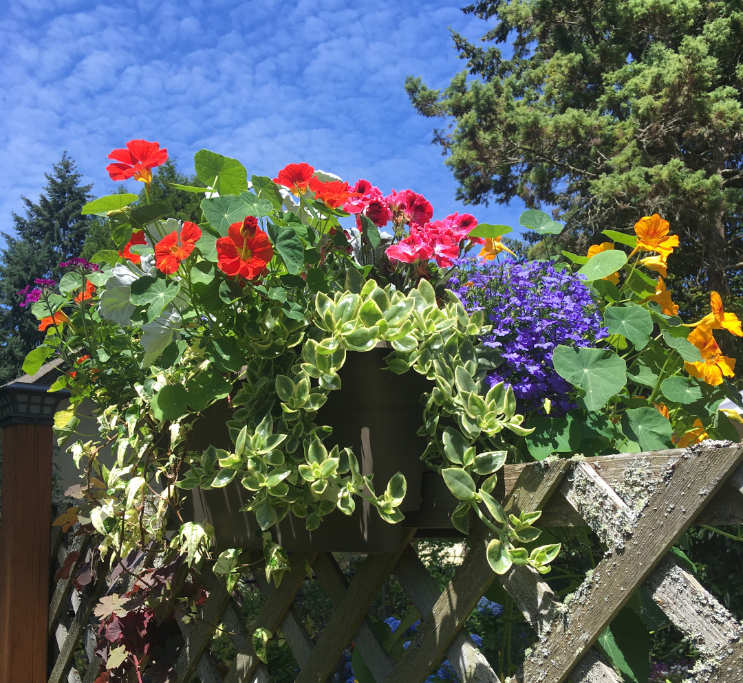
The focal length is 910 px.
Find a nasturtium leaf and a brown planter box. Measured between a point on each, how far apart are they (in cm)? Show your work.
Nasturtium leaf: pixel (591, 372), depth ≈ 89.1 cm
Brown planter box: pixel (356, 426), depth ≈ 88.9 cm
Difference in the image plane ≈ 23.5 cm
Depth difference = 89.1 − 88.9 = 0.2 cm
Total distance = √(difference in the image plane² + depth difference²) = √(23.5² + 0.2²) = 23.5 cm
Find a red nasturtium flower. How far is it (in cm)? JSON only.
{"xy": [244, 250], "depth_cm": 86.9}
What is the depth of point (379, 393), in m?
0.881
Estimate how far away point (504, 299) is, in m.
0.953
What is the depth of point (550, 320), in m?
0.925
